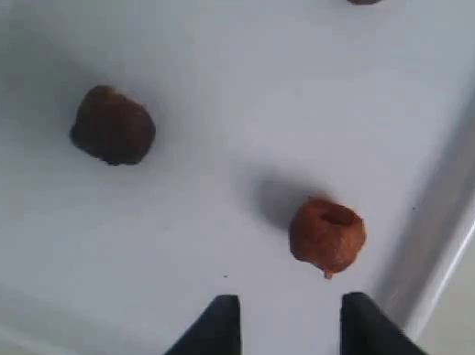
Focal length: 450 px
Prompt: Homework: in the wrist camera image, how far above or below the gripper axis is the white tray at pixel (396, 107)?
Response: up 50 mm

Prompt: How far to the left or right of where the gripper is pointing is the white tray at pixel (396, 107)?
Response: right 37 mm

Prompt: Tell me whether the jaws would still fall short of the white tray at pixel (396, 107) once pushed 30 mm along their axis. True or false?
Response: true

